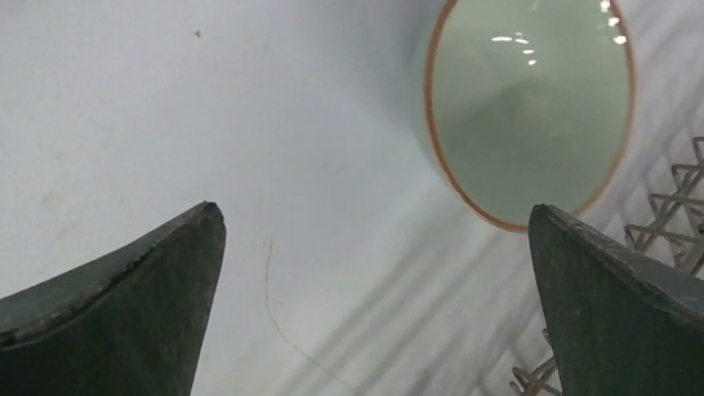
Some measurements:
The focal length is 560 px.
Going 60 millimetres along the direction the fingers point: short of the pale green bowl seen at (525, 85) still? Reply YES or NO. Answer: YES
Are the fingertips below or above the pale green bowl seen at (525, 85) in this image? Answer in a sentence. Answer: In the image, the fingertips are below the pale green bowl seen at (525, 85).
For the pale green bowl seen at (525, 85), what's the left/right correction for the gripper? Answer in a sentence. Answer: My estimate is 77 millimetres to the right.
